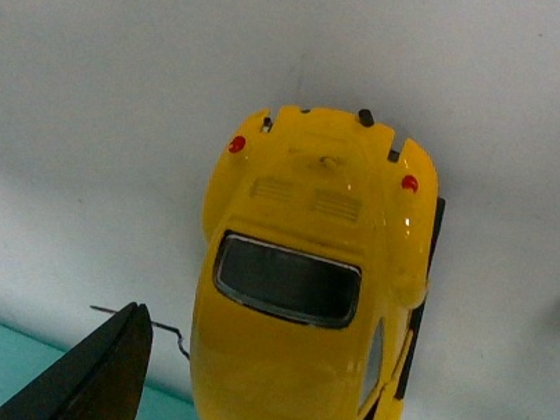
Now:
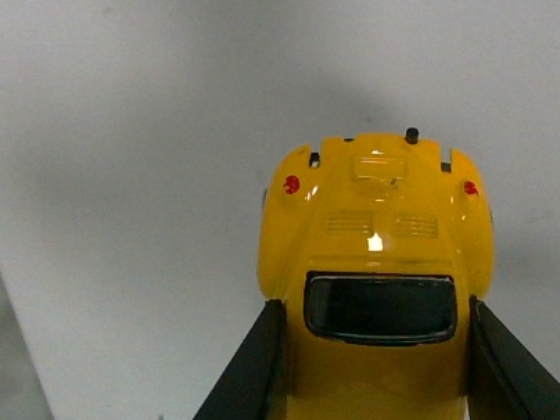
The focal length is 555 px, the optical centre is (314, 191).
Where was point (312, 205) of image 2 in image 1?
moved
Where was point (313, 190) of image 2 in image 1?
moved
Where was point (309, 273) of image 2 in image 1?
moved
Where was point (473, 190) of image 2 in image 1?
moved
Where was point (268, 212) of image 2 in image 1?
moved
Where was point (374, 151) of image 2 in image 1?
moved
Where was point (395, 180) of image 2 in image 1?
moved
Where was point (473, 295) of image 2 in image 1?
on the gripper
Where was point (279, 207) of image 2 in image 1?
moved
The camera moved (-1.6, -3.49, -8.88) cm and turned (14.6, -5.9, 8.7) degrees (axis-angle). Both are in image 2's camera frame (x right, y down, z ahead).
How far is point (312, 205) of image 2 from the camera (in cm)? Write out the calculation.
Same point in image 1: it moved, so can't triangulate
Depth ≈ 9.7 cm
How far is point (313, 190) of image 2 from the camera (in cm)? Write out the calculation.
Same point in image 1: it moved, so can't triangulate
Depth ≈ 9.8 cm
